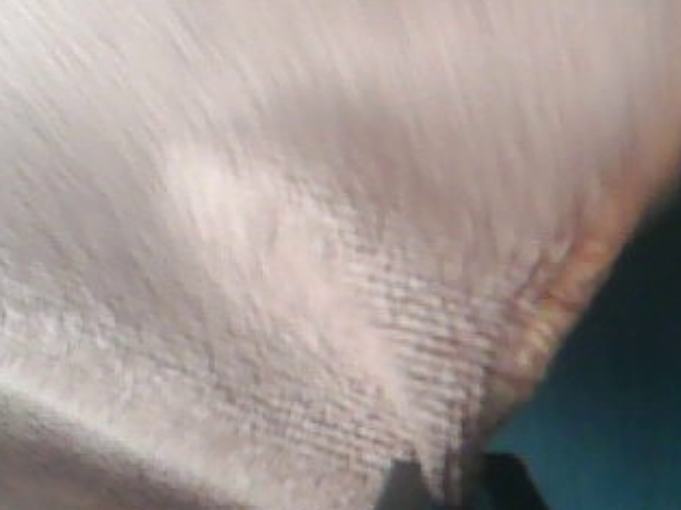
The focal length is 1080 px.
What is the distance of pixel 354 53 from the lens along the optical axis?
0.146 metres

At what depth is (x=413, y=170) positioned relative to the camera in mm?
145

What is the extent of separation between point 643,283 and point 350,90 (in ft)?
0.155

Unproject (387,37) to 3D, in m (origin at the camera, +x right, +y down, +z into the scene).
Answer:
(0.006, -0.029, 0.143)

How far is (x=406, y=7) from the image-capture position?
14.0cm

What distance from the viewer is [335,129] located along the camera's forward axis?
0.151 metres

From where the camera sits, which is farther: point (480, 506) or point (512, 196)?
point (512, 196)

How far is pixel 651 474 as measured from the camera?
15.6 cm

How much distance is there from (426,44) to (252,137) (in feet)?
0.104

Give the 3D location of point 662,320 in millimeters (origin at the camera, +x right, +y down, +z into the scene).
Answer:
(43, 9, 143)

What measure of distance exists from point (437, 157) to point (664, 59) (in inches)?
1.29

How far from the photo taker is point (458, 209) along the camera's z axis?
143mm

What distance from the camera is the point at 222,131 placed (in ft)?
0.531

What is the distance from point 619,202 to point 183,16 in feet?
0.225

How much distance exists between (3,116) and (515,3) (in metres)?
0.093

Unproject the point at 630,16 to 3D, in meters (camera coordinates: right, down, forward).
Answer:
(0.034, -0.028, 0.125)

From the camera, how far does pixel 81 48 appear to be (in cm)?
17.1

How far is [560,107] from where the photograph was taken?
0.133 m

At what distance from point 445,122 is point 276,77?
2.7cm
